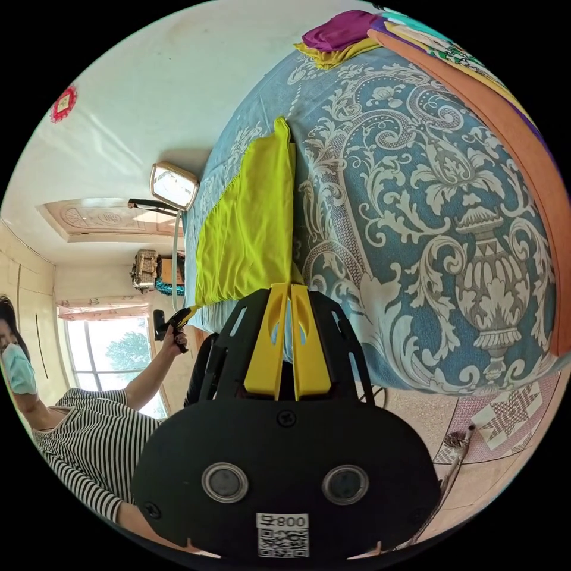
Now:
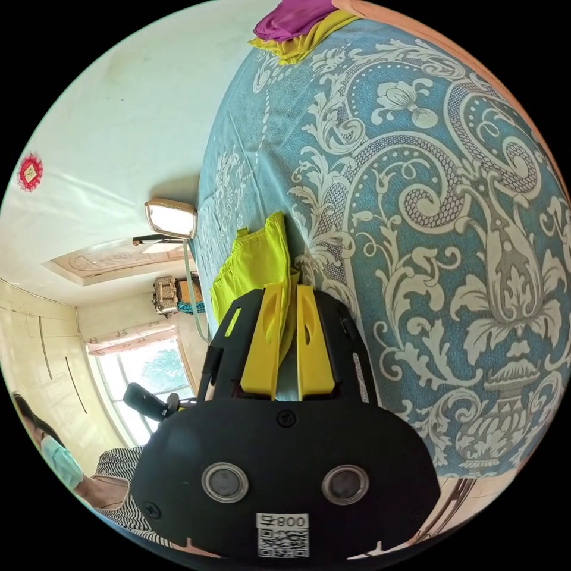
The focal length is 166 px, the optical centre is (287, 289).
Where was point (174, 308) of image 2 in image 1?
[151, 284]
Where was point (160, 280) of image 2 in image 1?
[143, 252]
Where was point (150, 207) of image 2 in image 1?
[157, 169]
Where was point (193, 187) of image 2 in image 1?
[201, 160]
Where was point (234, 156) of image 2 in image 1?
[256, 129]
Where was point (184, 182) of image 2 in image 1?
[194, 153]
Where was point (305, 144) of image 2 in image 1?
[321, 116]
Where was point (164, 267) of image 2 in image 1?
[150, 240]
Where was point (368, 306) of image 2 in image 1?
[355, 195]
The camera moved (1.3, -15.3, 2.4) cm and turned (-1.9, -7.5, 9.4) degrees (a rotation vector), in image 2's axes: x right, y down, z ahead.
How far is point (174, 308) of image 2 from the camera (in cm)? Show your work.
Match in image 1: (151, 284)
Lens distortion: too large to triangulate
Estimated depth ≈ 264.4 cm
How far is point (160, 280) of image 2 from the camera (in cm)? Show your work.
Match in image 1: (143, 252)
Lens distortion: too large to triangulate
Estimated depth ≈ 247.2 cm
